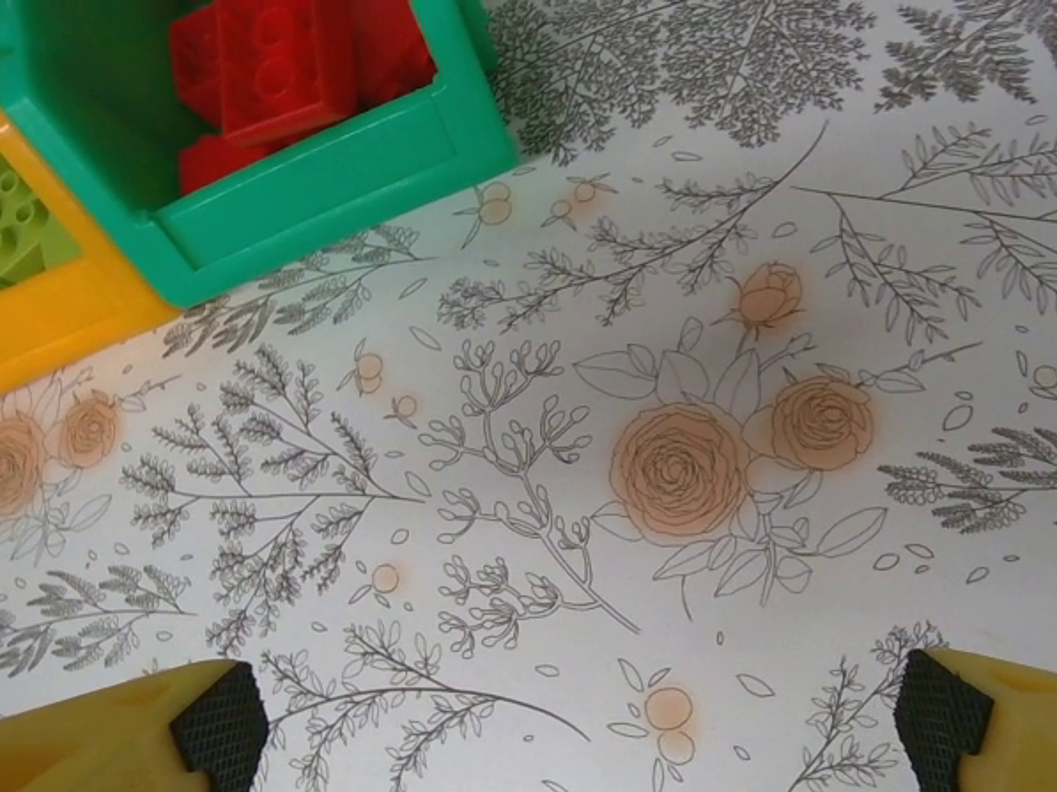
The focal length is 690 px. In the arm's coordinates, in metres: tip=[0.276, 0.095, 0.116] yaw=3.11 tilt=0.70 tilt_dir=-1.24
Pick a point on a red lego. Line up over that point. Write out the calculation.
Red lego: at (289, 84)
Where the gripper would land: (682, 626)
Error right in the picture ≈ -0.092 m
Error up in the picture ≈ 0.146 m
Picture right, in the arm's axes = (cos(yaw), sin(yaw)) = (cos(3.11), sin(3.11)) = (-1.000, 0.032)
Picture up, in the arm's axes = (-sin(yaw), cos(yaw)) = (-0.032, -1.000)
Move = error right × picture right + error up × picture up = -0.092 × (-1.000, 0.032) + 0.146 × (-0.032, -1.000) = (0.087, -0.149) m
New position = tip + move = (0.276, 0.095) + (0.087, -0.149) = (0.363, -0.054) m
Length of the move = √(0.087² + (-0.149)²) = 0.173 m
Lined up before moving (within 0.02 m)? 0.173 ≥ 0.02, so no
